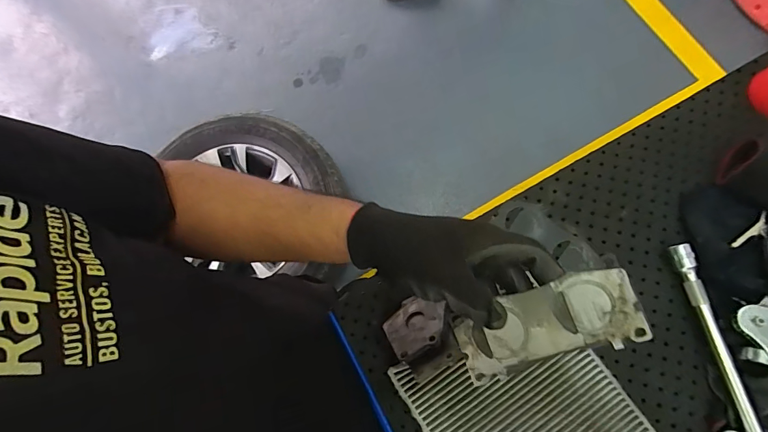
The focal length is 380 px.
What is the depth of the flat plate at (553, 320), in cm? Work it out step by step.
Opposite edges: (459, 346), (638, 299)
Actual size ≈ 14.1 cm
Size in the image = √((638 − 459)² + (346 − 299)²) = 185 px
Depth = focal length × actual size ÷ size in the image = 380 × 14.1 ÷ 185 = 29.0 cm
